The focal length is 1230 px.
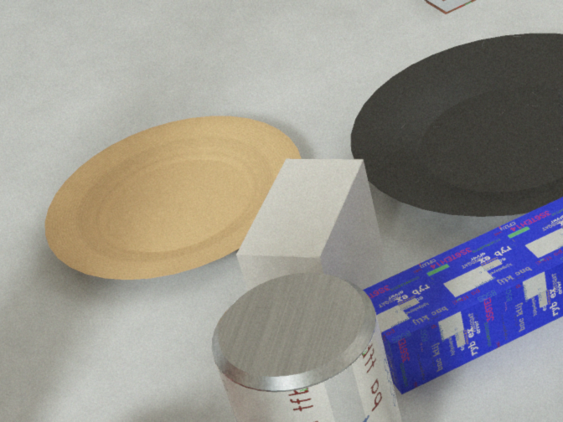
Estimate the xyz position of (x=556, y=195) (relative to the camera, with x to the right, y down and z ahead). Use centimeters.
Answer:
(16.2, -0.9, 72.0)

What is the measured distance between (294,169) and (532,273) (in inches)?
5.94

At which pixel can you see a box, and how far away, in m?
(477, 295), 0.633 m

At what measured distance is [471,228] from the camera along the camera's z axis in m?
0.737

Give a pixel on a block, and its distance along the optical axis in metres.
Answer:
(314, 224), 0.659 metres

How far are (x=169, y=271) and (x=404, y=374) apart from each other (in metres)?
0.179

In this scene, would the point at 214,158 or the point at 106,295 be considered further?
the point at 214,158

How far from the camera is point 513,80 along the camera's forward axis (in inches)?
33.18

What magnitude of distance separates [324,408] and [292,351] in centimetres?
2.8

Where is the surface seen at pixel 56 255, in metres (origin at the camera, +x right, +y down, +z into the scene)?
(-0.143, 0.029, 0.786)

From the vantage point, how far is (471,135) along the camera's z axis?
80.7cm

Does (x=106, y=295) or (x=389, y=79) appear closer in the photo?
(x=106, y=295)

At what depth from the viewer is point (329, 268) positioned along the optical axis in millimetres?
651

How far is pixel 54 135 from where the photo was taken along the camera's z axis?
93.7 centimetres

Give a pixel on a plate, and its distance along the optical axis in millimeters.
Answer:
(479,123), 815 millimeters

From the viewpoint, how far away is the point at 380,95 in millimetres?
842

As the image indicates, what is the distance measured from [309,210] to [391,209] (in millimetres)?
113

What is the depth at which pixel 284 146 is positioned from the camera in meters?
0.828

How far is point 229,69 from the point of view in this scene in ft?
3.137
